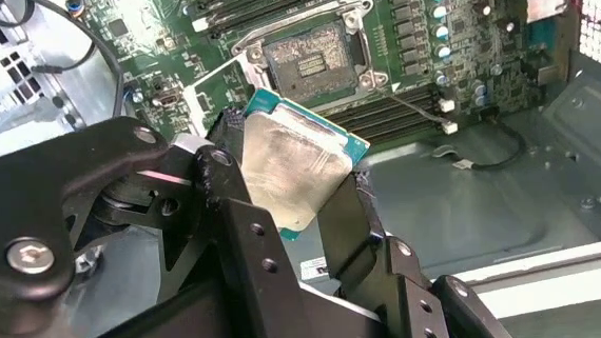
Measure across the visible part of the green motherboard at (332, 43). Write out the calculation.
Actual span ≈ 31.1 cm
Endpoints: (110, 43), (555, 43)
Span in pixels = 555 − 110 = 445 px
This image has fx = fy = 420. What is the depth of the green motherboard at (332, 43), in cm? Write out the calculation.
Depth = focal length × actual span / span in pixels = 420 × 31.1 / 445 = 29.4 cm
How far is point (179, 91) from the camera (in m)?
0.323
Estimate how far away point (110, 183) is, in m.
0.098
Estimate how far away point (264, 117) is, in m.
0.137
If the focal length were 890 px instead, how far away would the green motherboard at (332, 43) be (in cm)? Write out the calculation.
Depth = focal length × actual span / span in pixels = 890 × 31.1 / 445 = 62.2 cm
